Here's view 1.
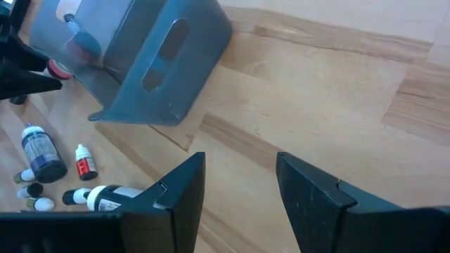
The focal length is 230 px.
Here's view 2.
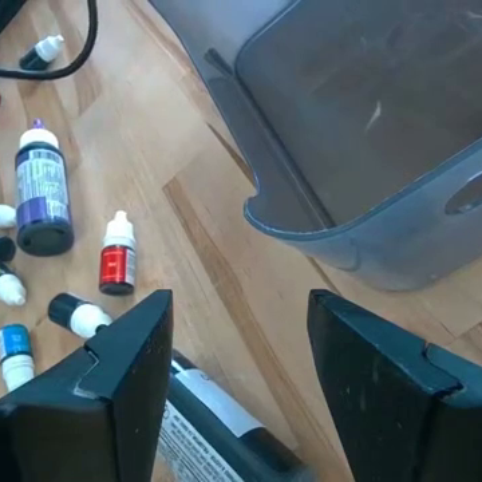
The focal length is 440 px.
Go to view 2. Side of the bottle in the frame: left.
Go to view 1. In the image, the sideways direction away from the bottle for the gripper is right.
